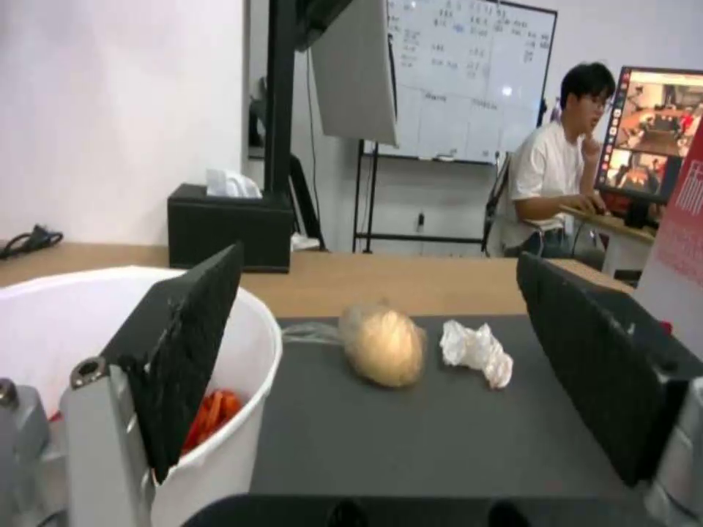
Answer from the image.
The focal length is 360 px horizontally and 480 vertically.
Range to the spot at x=488, y=377?
[A] 741 mm
[B] 396 mm
Answer: [B] 396 mm
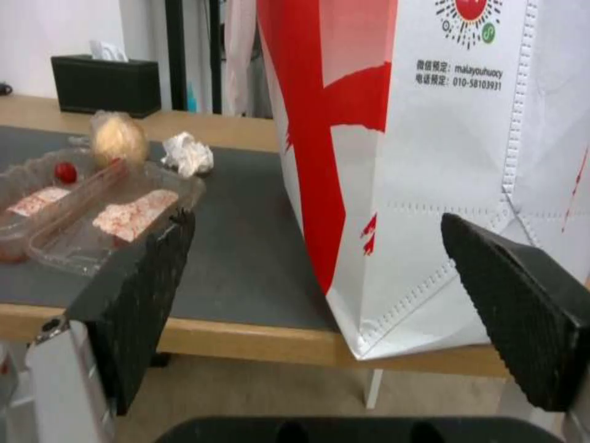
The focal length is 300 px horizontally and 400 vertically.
Range to the spot at x=200, y=399?
[A] 583 mm
[B] 1123 mm
[C] 157 mm
[D] 303 mm
Answer: [B] 1123 mm
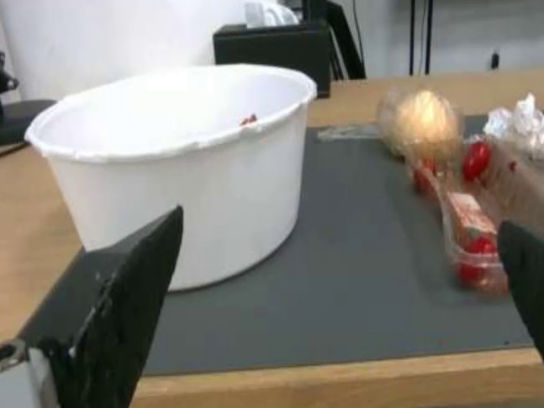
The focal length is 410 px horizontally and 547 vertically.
Range to the crumpled tissue at pixel x=525, y=123?
[A] 178 mm
[B] 432 mm
[C] 277 mm
[D] 114 mm
Answer: [B] 432 mm
